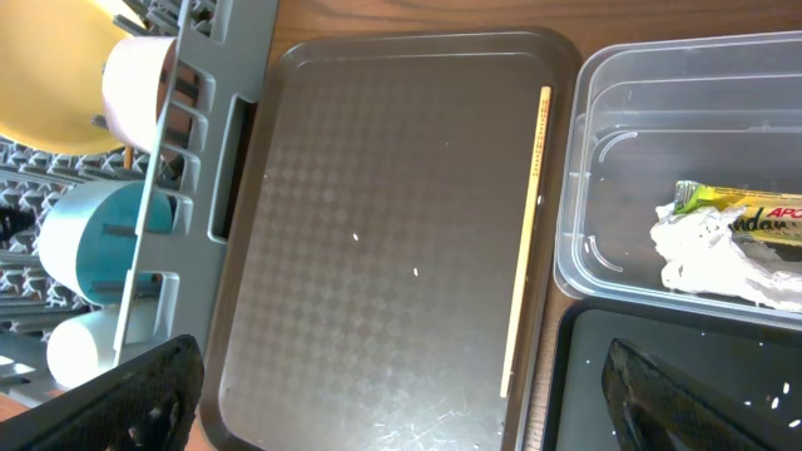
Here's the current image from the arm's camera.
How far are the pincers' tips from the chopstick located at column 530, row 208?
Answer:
About 24.2 centimetres
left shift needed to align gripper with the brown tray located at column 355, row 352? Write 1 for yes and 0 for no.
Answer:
1
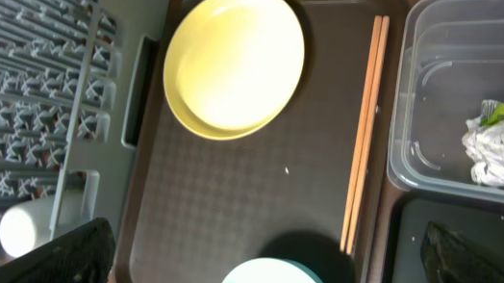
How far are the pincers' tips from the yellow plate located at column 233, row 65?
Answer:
About 31.4 centimetres
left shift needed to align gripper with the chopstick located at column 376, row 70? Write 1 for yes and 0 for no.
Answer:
0
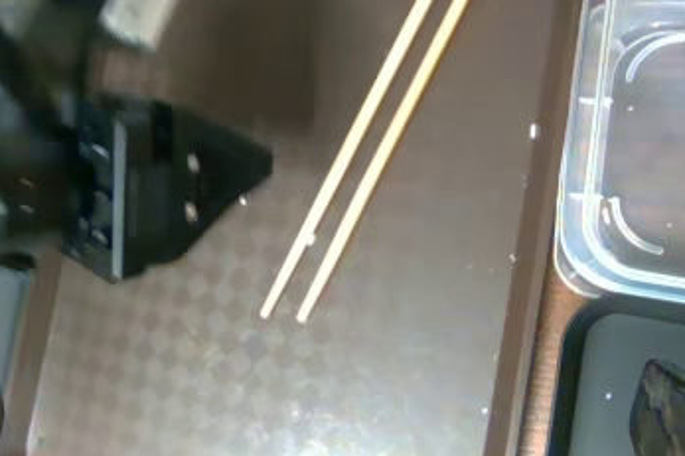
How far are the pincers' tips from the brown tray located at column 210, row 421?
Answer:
About 27.9 centimetres
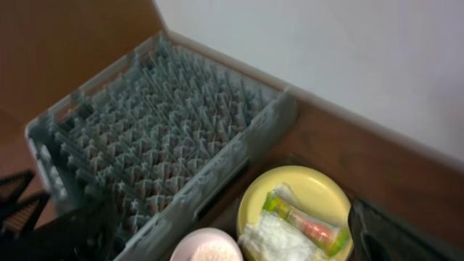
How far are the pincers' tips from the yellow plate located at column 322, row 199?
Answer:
About 36.6 centimetres
